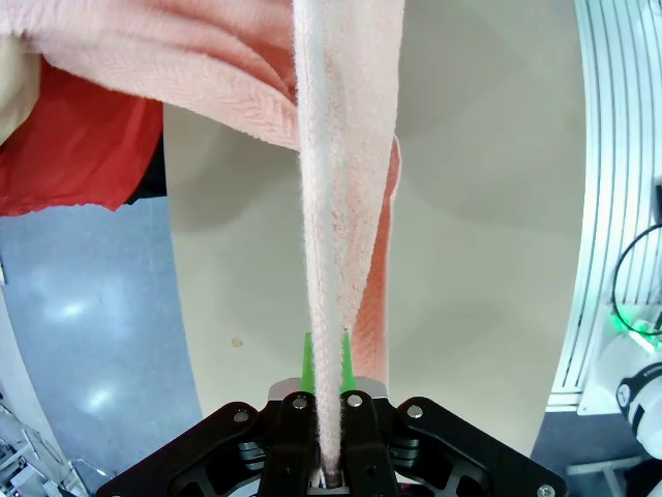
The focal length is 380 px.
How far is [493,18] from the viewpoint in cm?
37.2

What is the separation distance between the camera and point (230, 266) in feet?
1.796

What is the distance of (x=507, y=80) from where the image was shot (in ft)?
1.281

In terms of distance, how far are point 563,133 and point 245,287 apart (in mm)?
489

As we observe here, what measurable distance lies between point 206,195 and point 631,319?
77.2cm

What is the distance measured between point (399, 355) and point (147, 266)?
1.554 meters

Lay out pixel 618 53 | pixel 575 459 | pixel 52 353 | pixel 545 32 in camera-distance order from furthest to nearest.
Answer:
pixel 52 353, pixel 575 459, pixel 618 53, pixel 545 32

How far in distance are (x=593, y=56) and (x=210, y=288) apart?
0.743 metres

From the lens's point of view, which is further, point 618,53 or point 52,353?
point 52,353

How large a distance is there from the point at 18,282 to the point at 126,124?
2.651 metres

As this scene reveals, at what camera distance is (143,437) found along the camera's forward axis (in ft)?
6.835

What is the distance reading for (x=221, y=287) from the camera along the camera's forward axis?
560 millimetres

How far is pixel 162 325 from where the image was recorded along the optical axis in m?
1.770

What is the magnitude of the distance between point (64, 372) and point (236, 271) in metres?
2.574

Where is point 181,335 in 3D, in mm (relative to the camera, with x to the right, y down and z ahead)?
(-744, 409, 1751)

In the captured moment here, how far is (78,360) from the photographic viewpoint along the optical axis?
2.080 m

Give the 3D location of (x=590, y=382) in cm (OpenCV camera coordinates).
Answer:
(50.6, 25.0, 57.7)

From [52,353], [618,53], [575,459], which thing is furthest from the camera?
[52,353]

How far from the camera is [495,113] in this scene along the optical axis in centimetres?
40.5

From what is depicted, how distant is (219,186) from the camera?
1.704 ft

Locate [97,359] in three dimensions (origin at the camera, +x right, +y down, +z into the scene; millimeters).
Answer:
(-1480, 672, 2009)

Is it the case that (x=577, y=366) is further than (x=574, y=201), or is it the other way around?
(x=577, y=366)

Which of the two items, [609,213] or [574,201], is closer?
[574,201]
